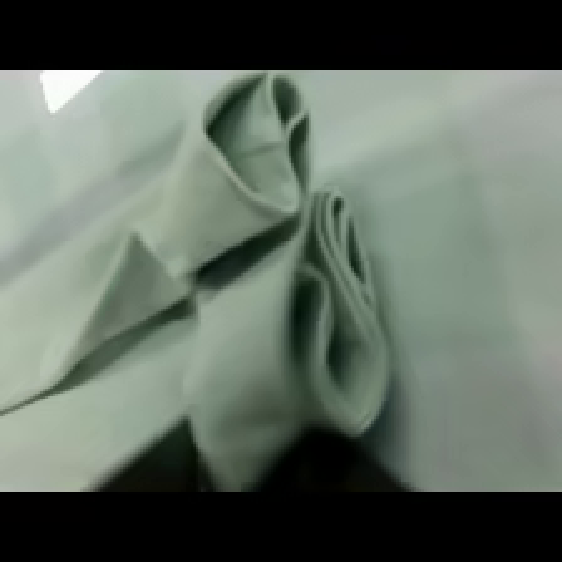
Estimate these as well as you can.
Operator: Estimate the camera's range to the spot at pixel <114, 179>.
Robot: 19.7 cm
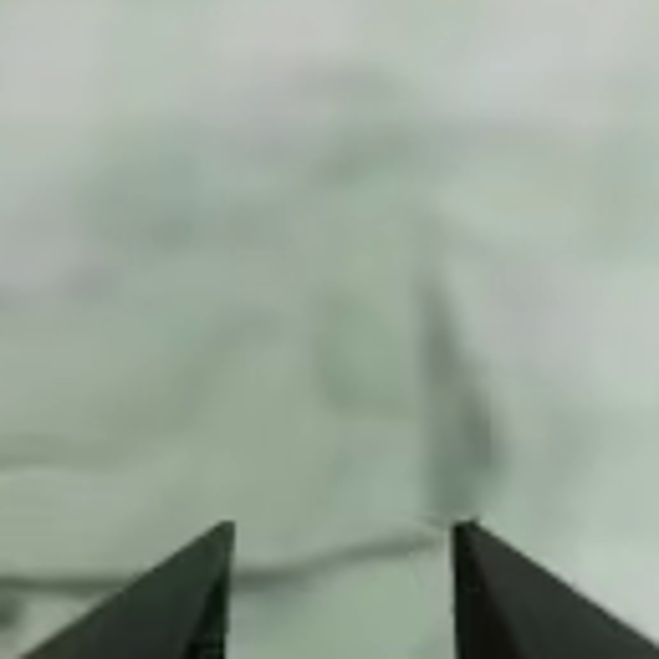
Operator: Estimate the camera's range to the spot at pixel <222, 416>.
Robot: 34.9 cm
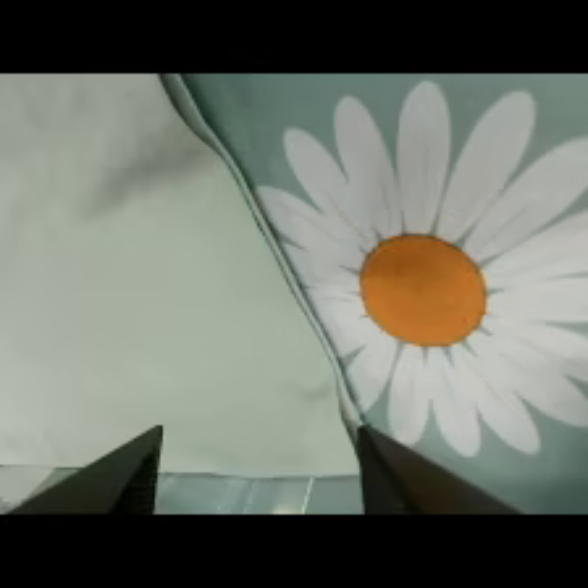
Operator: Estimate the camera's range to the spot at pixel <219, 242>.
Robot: 21.1 cm
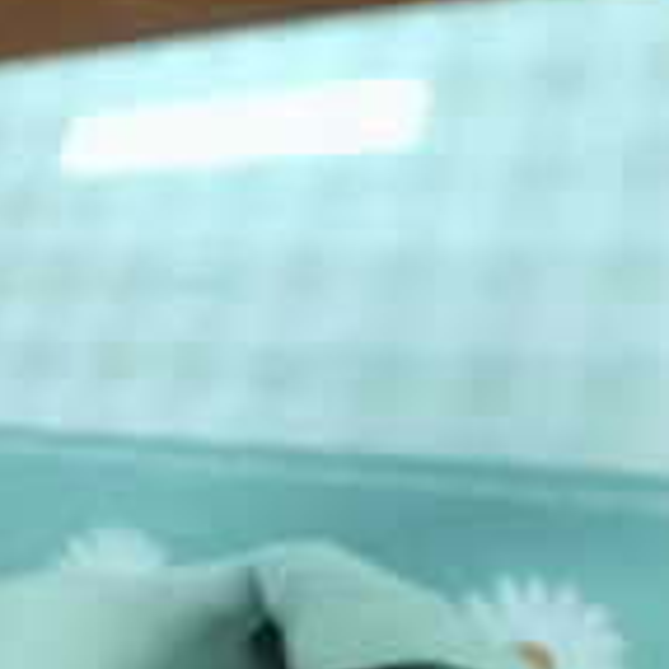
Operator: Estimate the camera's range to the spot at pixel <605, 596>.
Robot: 59.6 cm
